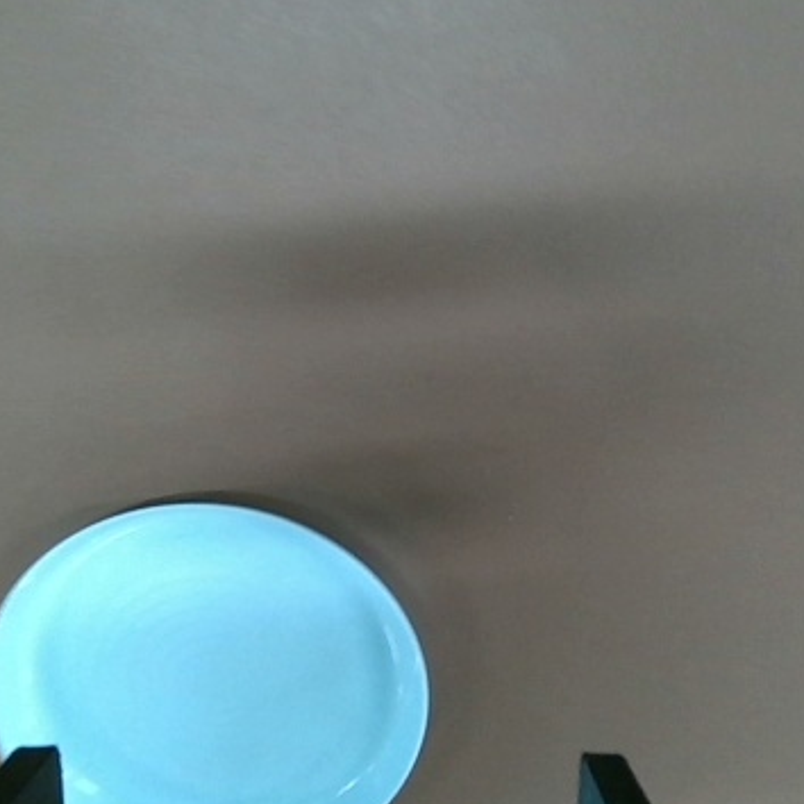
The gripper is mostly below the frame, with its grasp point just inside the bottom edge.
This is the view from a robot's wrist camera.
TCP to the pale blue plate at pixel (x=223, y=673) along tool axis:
8.5 in
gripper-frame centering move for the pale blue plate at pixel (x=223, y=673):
left by 2.3 in and down by 2.4 in
